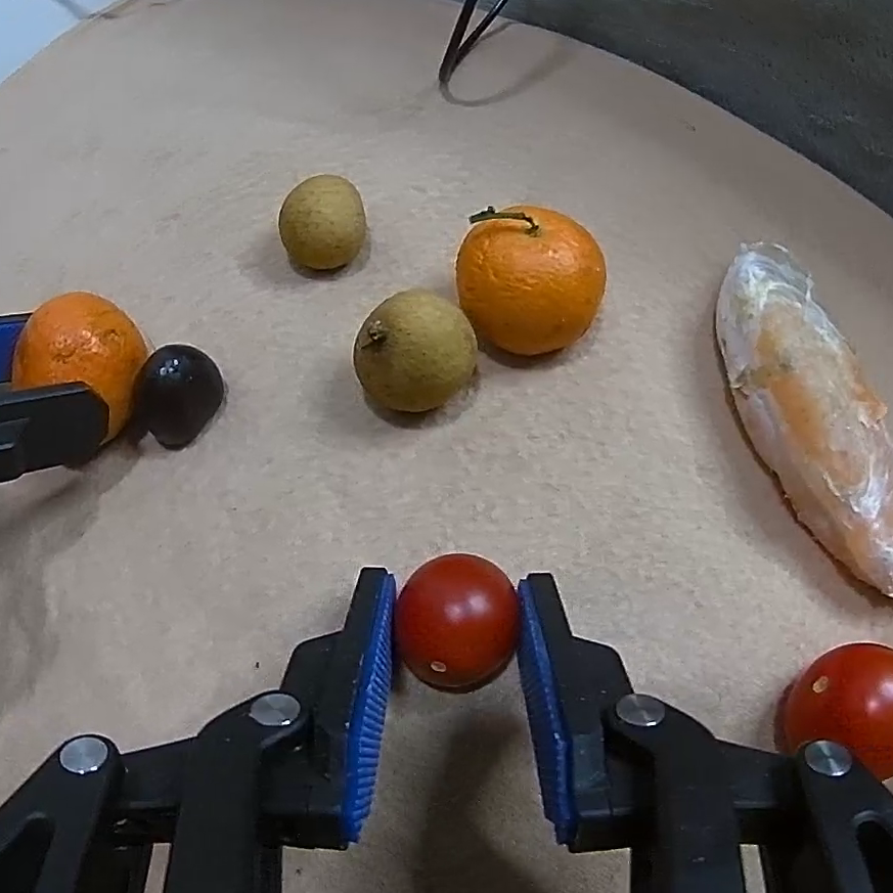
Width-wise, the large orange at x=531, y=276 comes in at 0.03 meters.
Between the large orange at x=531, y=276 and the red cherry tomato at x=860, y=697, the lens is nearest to the red cherry tomato.
